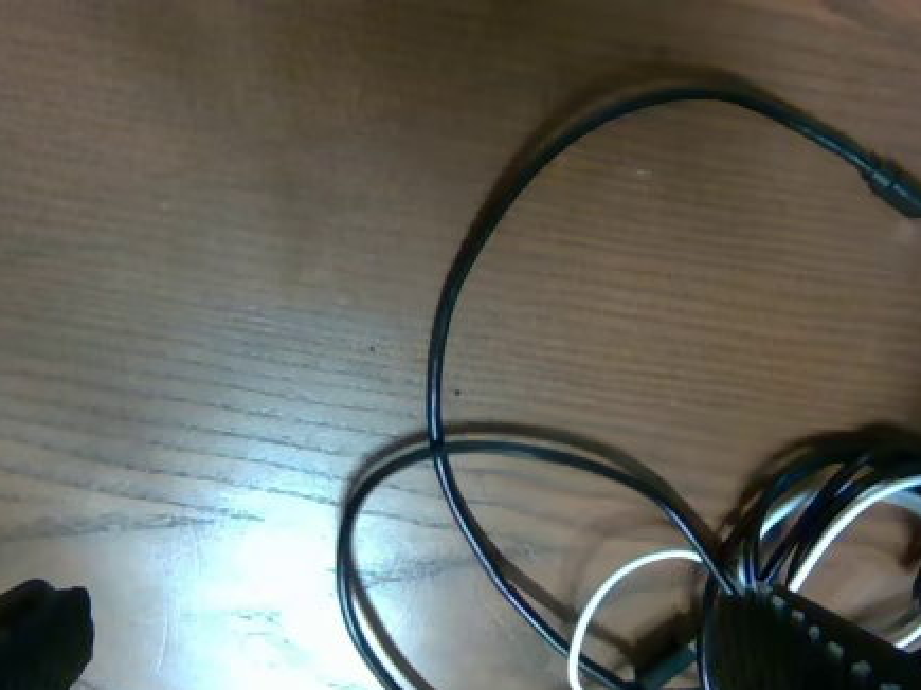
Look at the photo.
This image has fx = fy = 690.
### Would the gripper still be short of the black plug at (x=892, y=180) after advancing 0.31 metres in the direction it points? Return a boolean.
False

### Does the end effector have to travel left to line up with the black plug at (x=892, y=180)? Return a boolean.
False

